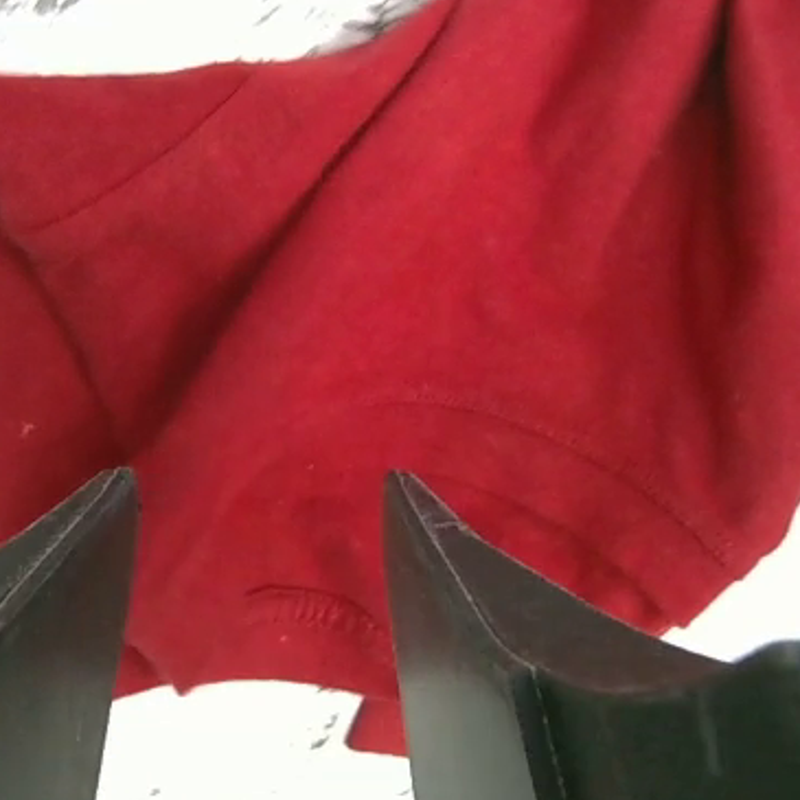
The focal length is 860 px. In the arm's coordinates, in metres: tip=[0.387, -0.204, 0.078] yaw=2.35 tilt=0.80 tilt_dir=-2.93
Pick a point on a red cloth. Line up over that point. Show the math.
Red cloth: at (538, 250)
Going straight down, the gripper lands at: (171, 433)
Gap right in the image ~ 0.098 m
Gap up in the image ~ 0.035 m
Image right, in the arm's axes = (cos(yaw), sin(yaw)) = (cos(2.35), sin(2.35)) = (-0.703, 0.711)
Image up, in the arm's axes = (-sin(yaw), cos(yaw)) = (-0.711, -0.703)
Move = gap right * image right + gap up * image up = 0.098 * (-0.703, 0.711) + 0.035 * (-0.711, -0.703) = (-0.094, 0.045) m
New position = tip + move = (0.387, -0.204) + (-0.094, 0.045) = (0.293, -0.159) m
Length of the move = sqrt((-0.094)**2 + 0.045**2) = 0.104 m
Lined up before the move (within 0.02 m)? 0.104 >= 0.02, so no
